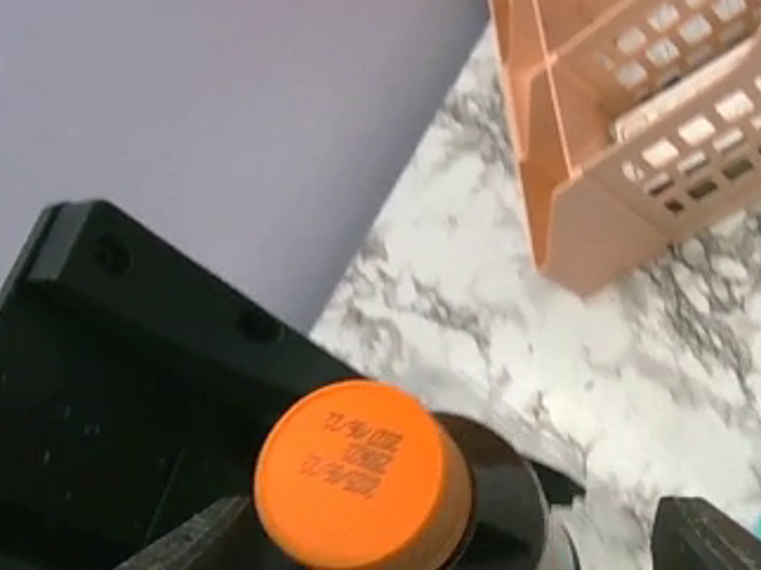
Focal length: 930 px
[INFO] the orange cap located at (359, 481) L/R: left
